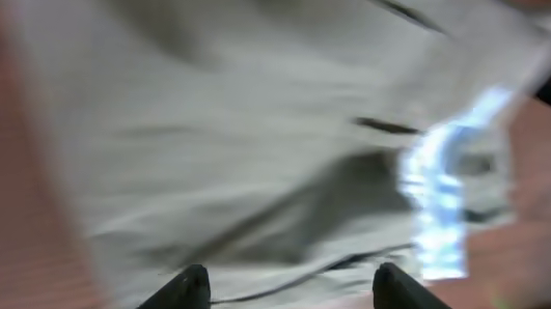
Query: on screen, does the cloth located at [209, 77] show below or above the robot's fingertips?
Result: above
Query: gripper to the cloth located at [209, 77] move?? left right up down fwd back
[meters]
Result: 0.051 m to the left, then 0.028 m up, then 0.136 m forward
